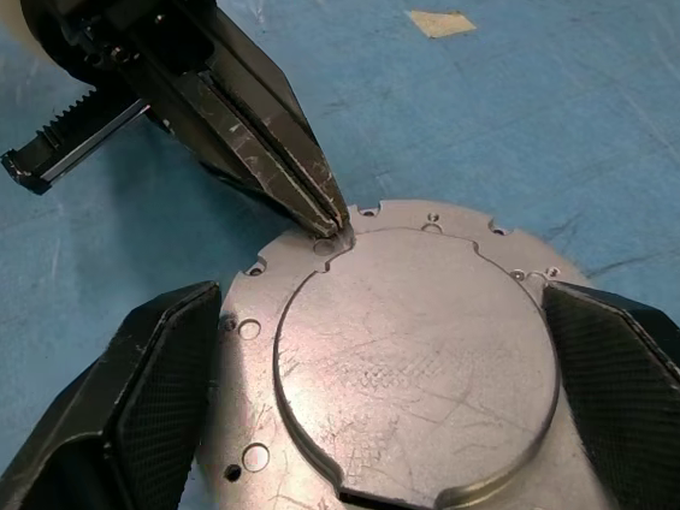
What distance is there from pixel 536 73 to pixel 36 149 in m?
0.191

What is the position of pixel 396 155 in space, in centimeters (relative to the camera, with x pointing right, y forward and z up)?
(2.2, 18.2, 3.8)

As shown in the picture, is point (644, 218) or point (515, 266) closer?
point (515, 266)

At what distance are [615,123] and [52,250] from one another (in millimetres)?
218

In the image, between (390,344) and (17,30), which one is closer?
(390,344)

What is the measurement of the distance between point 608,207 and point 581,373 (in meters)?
0.103

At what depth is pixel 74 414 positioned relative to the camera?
0.059m

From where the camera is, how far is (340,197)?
11.4 cm

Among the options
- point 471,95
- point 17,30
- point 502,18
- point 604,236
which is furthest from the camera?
point 502,18

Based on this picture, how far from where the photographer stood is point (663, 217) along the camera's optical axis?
0.531 feet

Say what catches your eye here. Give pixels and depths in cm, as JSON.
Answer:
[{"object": "flat round lid", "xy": [419, 360], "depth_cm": 8.7}, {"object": "motor housing", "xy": [242, 324], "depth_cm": 9.8}]

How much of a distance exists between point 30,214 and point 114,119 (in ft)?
0.226

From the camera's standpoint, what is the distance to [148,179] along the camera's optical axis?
18.3 cm

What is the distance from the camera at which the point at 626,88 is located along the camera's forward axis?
19.7cm

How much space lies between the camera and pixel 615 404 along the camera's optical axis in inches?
2.95

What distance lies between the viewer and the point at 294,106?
0.120 meters

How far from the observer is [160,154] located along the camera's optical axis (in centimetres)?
18.9

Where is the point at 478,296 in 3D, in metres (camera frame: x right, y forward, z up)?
(0.027, 0.095, -0.008)
